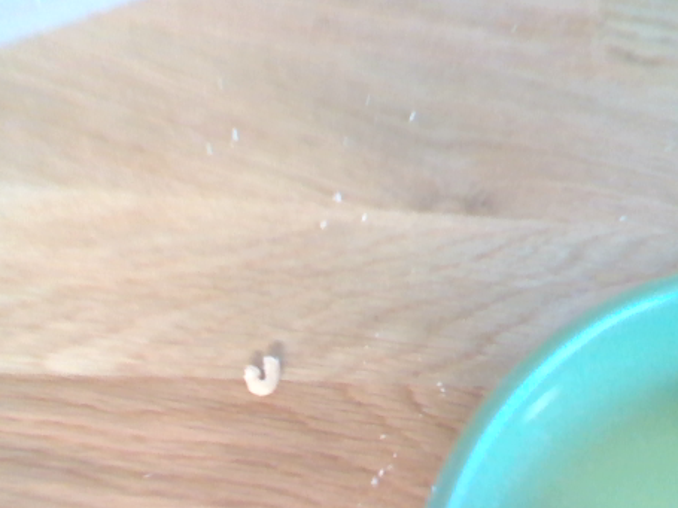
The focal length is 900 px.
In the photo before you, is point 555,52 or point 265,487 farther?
point 555,52

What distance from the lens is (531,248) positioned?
257 millimetres

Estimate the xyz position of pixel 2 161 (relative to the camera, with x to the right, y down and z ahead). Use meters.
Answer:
(-0.087, -0.024, 0.240)

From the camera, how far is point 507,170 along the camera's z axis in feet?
0.865

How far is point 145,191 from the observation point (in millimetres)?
243

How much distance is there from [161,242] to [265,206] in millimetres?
29

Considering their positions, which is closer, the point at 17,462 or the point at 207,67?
the point at 17,462

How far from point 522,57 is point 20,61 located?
145 mm

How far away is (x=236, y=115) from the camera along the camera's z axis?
0.255 m

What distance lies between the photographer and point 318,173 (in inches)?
9.97

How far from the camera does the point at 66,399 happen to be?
0.730 feet

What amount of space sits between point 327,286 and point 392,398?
0.114 feet

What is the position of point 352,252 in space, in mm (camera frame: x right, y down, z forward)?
(4, 0, 248)

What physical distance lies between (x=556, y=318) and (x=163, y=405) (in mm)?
109

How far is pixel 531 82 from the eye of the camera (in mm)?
275

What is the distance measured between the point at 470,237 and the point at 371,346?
44 millimetres

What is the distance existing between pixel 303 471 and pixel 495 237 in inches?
3.36

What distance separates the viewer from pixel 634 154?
0.273 meters

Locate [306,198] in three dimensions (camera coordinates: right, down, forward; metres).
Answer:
(-0.009, -0.015, 0.250)

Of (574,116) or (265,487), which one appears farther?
(574,116)

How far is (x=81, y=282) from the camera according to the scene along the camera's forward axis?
0.762ft
